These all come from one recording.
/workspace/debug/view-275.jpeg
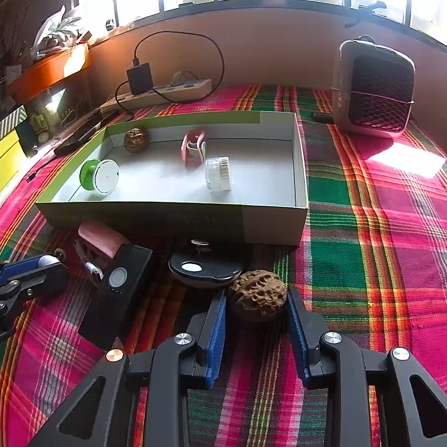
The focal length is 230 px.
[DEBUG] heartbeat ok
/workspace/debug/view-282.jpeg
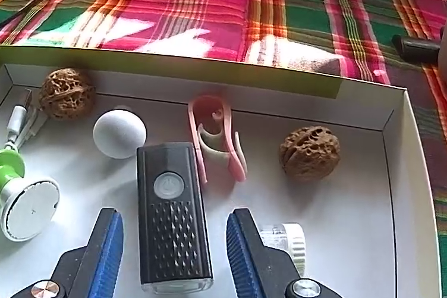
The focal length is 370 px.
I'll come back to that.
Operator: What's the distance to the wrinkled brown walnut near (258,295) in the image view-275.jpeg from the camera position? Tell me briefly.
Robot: Somewhere near 10.8 cm.
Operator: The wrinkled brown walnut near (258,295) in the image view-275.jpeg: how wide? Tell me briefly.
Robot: Roughly 2.8 cm.
